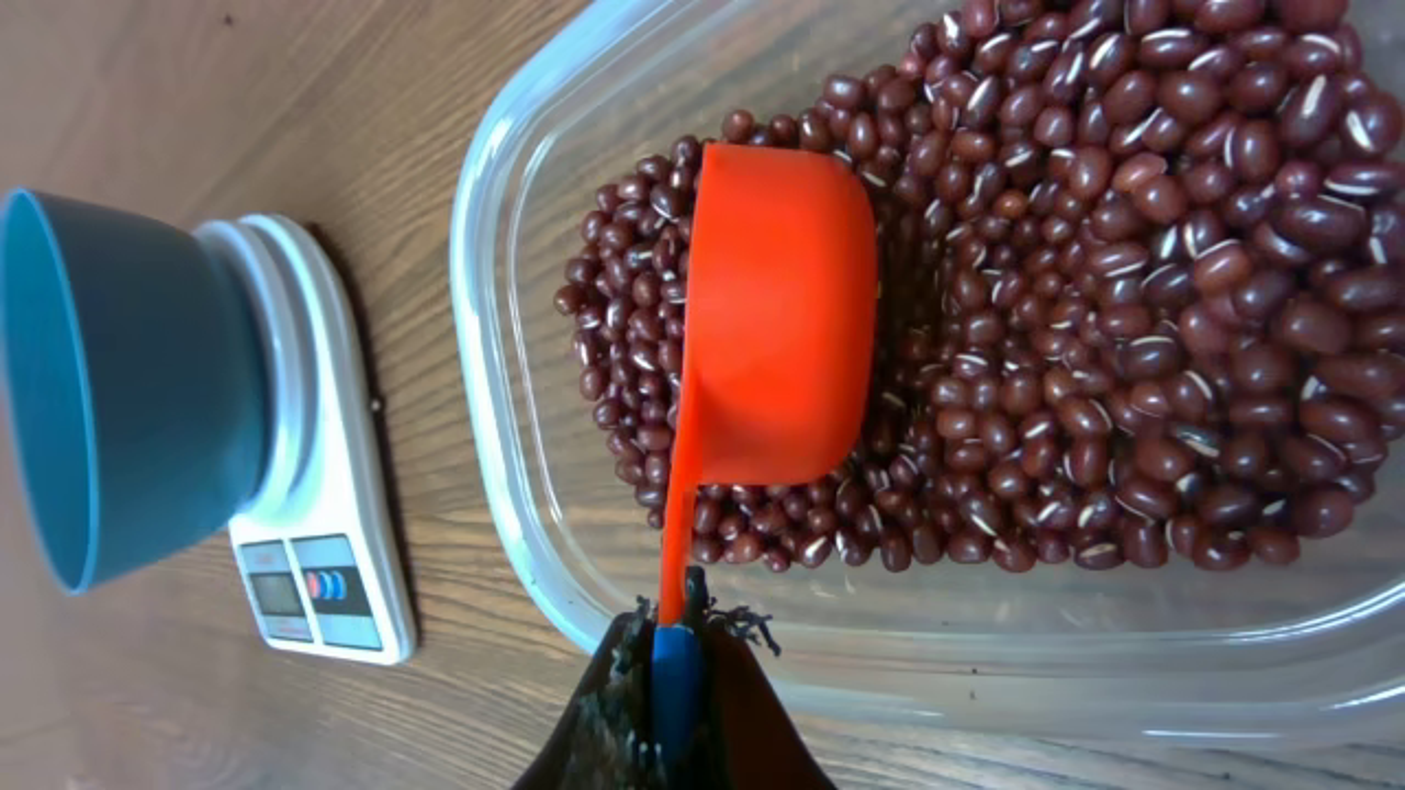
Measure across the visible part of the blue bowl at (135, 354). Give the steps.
Actual size: about 13.7 cm
Edges: (114, 212), (158, 558)
Apparent size = sqrt((158 - 114)^2 + (558 - 212)^2) = 349 px
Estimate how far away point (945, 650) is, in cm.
16.6
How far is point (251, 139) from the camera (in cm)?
39.3
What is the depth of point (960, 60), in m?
0.119
